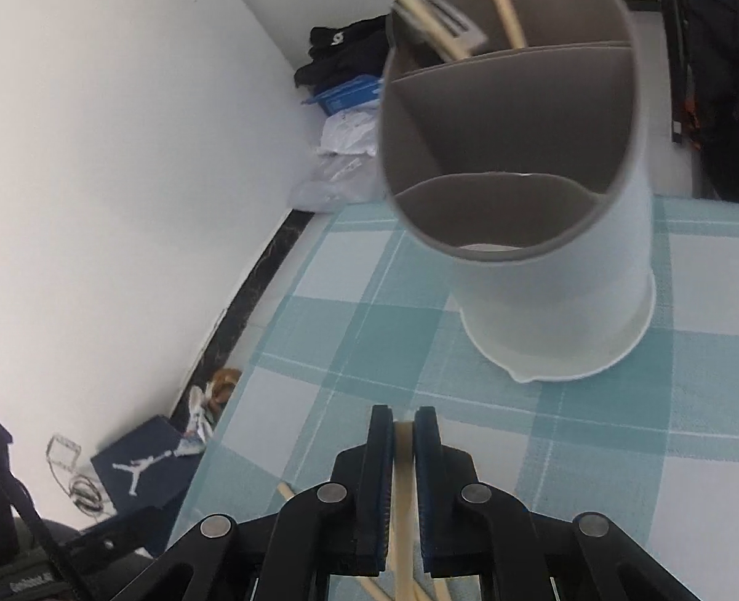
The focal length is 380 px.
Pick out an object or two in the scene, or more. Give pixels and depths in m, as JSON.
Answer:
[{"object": "metal utensil", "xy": [447, 22], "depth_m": 0.131}, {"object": "single pale wooden chopstick", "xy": [402, 537], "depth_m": 0.109}, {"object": "teal checked tablecloth", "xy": [671, 483], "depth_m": 0.118}, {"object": "white utensil holder", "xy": [567, 286], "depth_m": 0.117}]

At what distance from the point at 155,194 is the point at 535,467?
103.5cm

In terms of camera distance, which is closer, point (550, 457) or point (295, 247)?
point (550, 457)

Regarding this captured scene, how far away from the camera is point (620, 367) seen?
16.5cm

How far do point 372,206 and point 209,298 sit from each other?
2.736ft

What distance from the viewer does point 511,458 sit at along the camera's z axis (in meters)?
0.170

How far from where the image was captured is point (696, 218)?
0.179 m

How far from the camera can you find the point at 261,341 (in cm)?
32.2

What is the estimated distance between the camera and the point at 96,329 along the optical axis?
2.570 ft

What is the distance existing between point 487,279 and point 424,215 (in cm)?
3.5

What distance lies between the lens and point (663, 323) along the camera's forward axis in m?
0.162

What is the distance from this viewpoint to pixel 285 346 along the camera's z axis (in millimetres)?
302

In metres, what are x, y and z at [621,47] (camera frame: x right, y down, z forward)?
(0.079, -0.086, 0.083)

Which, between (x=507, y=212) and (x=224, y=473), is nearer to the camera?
(x=507, y=212)

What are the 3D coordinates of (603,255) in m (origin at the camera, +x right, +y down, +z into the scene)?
(0.076, -0.016, 0.107)

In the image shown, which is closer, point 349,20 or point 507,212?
point 507,212

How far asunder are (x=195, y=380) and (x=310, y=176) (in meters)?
0.724

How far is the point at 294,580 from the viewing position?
52 mm
